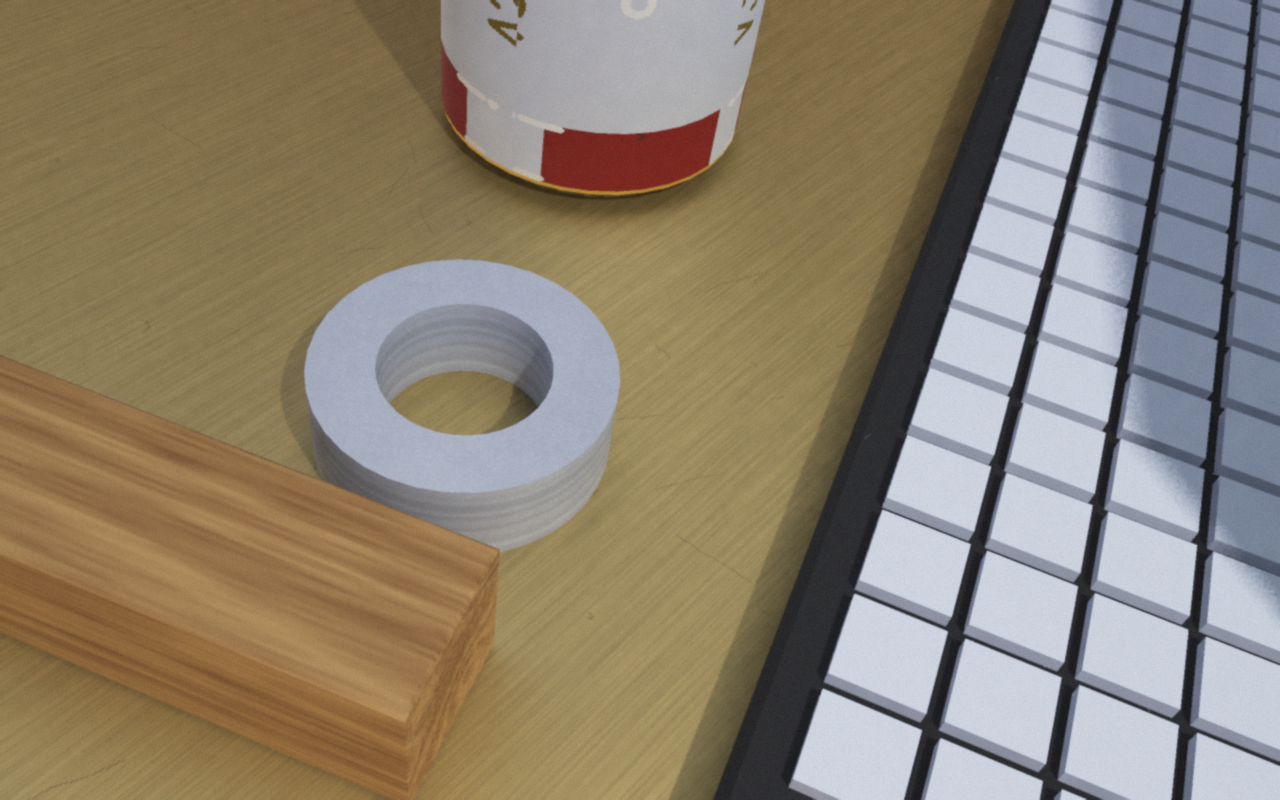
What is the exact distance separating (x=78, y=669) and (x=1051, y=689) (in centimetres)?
15.5

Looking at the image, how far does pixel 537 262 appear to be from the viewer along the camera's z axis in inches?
10.44

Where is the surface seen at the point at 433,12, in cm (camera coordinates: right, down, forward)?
(-5.6, -10.4, 32.4)

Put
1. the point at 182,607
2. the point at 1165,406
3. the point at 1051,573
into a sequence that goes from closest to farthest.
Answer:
the point at 182,607, the point at 1051,573, the point at 1165,406

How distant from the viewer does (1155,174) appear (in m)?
0.29

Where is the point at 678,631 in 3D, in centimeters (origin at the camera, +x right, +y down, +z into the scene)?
(0.7, 4.0, 20.9)

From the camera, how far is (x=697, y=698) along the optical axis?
0.660 feet

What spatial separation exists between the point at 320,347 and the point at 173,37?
0.13m

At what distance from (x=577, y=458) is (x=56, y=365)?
105 mm

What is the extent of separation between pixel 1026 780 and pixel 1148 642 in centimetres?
3.7

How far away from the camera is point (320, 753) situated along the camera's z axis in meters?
0.18

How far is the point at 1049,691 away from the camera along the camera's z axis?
19.1cm

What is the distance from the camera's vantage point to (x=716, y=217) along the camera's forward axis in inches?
11.14

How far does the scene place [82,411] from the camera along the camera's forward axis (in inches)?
7.35

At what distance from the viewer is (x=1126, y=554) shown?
8.30 inches

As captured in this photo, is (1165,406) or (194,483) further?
(1165,406)

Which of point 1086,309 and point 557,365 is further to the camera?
point 1086,309

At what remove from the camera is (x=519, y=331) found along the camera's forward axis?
229 mm

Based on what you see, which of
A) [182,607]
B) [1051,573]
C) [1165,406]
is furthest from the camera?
[1165,406]

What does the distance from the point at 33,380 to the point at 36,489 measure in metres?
0.02

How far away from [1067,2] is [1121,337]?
133 millimetres

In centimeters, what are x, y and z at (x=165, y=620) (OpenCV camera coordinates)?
(-6.6, 3.0, 16.6)

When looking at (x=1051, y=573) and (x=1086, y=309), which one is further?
(x=1086, y=309)
